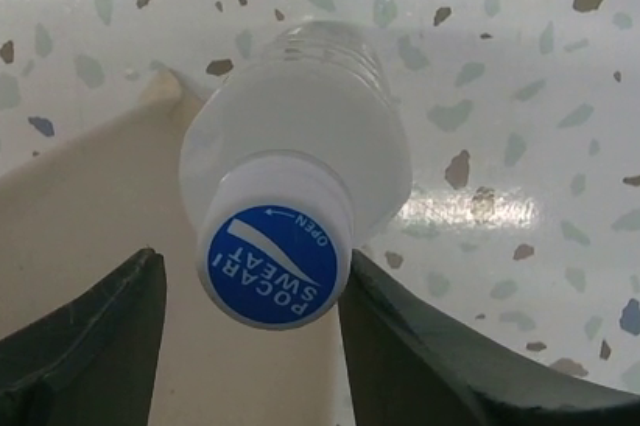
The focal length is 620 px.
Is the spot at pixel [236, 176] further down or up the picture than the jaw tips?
Up
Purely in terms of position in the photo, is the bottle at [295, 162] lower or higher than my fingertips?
Higher
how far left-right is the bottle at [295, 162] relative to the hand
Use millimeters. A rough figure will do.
Right: 10 millimetres
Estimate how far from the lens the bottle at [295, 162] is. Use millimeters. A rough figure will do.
122 millimetres
